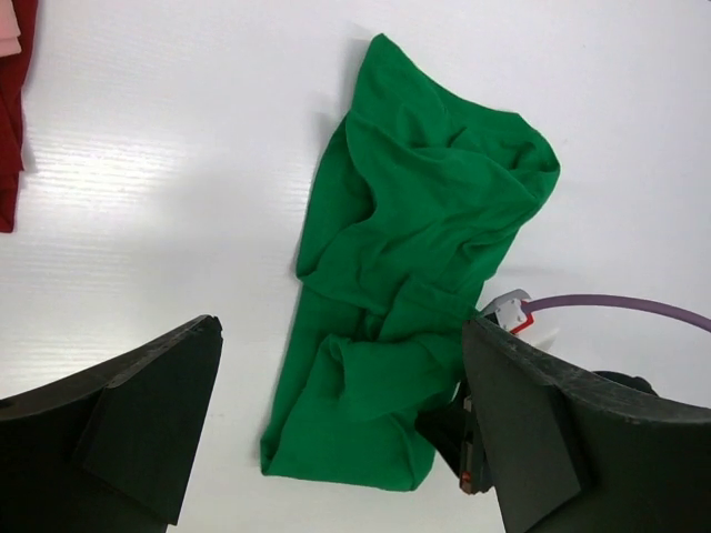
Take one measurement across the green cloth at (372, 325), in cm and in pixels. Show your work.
Real size ≈ 37.1 cm
Edge pixels: (307, 479), (467, 102)
Size in the image = √((467 - 307)² + (479 - 102)²) = 410 px
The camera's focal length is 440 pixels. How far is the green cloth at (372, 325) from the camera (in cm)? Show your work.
Distance from the camera = focal length × real size / size in the image = 440 × 37.1 / 410 = 39.8 cm
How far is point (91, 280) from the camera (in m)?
0.308
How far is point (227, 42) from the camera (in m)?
0.313
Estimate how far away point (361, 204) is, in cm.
36.7
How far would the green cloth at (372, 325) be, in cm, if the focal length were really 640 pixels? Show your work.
Distance from the camera = focal length × real size / size in the image = 640 × 37.1 / 410 = 57.9 cm
